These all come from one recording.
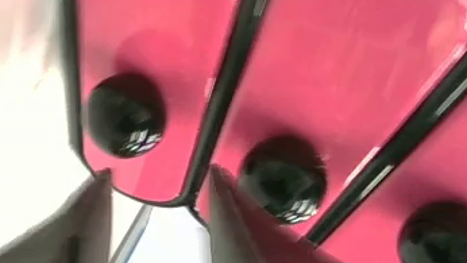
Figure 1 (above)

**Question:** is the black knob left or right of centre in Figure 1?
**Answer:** left

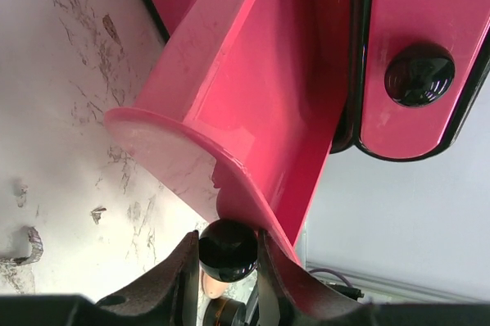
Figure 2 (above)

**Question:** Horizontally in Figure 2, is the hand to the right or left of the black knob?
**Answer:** left

